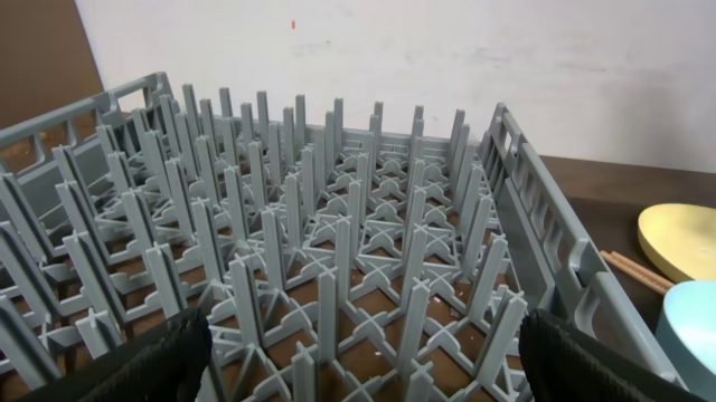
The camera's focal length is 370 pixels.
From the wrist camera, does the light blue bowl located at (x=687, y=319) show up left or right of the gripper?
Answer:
Right.
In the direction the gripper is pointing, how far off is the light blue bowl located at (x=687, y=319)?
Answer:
Roughly 14.1 cm.
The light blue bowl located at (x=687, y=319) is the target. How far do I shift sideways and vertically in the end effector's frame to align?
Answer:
25.4 cm right, then 13.4 cm down.
